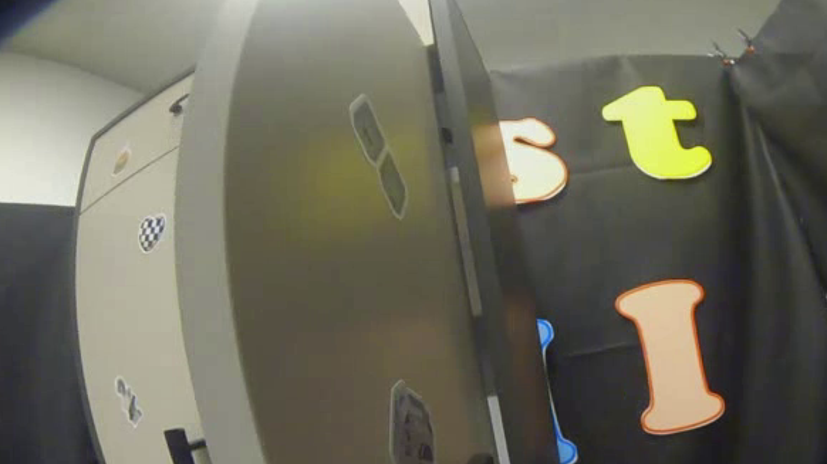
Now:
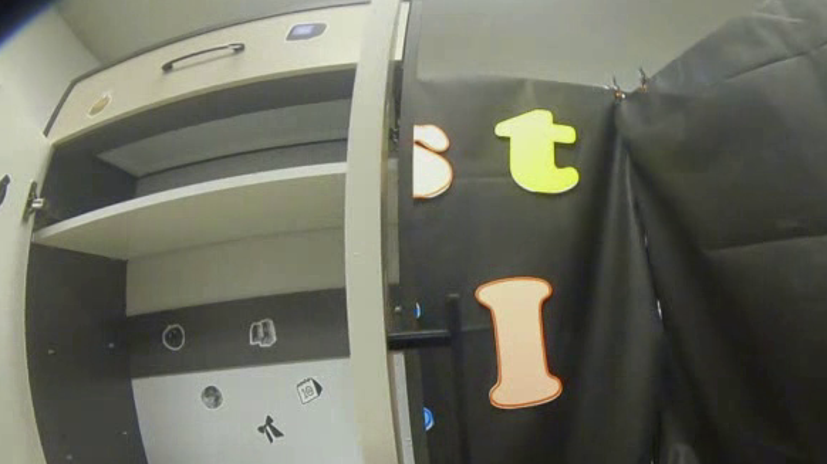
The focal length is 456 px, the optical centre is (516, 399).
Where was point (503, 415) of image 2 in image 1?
[659, 440]
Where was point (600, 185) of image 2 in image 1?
[738, 164]
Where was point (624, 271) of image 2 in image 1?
[783, 263]
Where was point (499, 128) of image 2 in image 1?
[606, 112]
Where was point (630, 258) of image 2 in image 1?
[787, 248]
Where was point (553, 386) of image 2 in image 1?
[714, 405]
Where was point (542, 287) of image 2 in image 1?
[691, 290]
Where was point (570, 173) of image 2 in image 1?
[700, 154]
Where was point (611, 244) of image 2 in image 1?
[764, 234]
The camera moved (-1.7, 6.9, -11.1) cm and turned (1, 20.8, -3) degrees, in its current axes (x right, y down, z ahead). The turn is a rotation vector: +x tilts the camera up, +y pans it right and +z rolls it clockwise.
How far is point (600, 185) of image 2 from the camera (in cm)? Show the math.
In image 1: (738, 164)
Lens distortion: too large to triangulate
Depth by eye ≈ 94.3 cm
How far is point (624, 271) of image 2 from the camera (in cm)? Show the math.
In image 1: (783, 263)
Lens distortion: too large to triangulate
Depth by eye ≈ 97.5 cm
